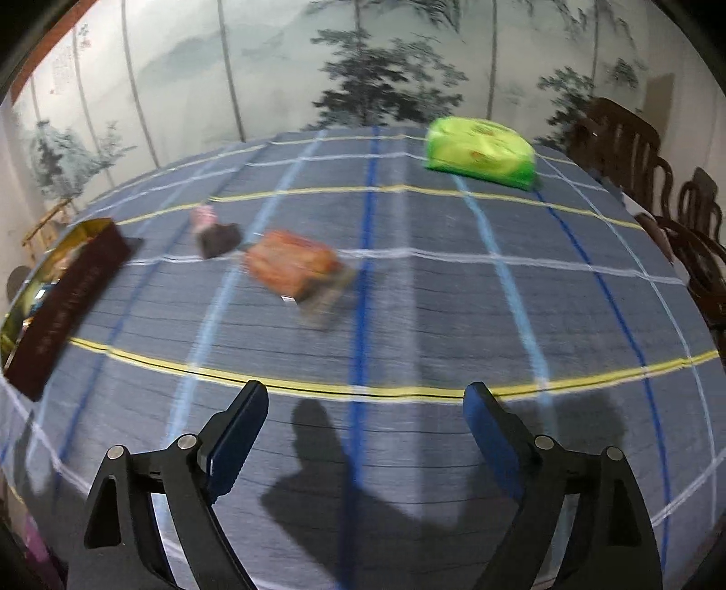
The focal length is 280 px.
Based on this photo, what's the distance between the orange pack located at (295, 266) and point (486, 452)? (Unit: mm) 146 millimeters
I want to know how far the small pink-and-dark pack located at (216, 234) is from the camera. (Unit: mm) 209 millimeters
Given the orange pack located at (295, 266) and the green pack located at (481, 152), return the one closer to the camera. the orange pack
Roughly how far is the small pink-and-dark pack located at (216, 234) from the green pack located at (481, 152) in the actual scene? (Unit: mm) 292 millimeters
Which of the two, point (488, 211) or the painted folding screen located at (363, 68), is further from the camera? the painted folding screen located at (363, 68)
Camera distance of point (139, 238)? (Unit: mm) 267 millimeters
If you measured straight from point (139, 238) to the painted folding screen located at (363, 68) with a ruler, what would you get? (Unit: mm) 893 millimeters
